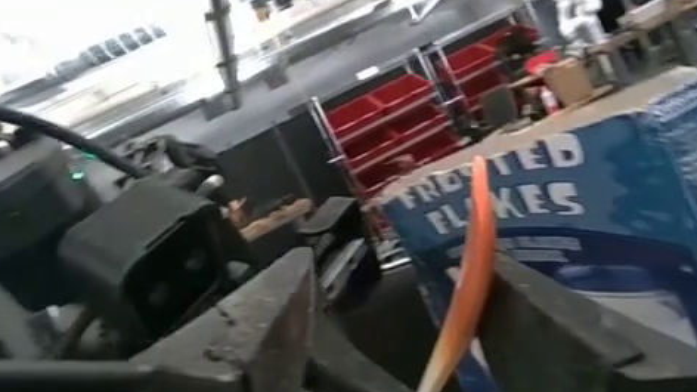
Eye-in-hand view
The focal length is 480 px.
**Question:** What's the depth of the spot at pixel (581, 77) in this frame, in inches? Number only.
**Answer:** 121.5

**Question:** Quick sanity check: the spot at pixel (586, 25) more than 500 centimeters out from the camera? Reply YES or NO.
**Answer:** NO

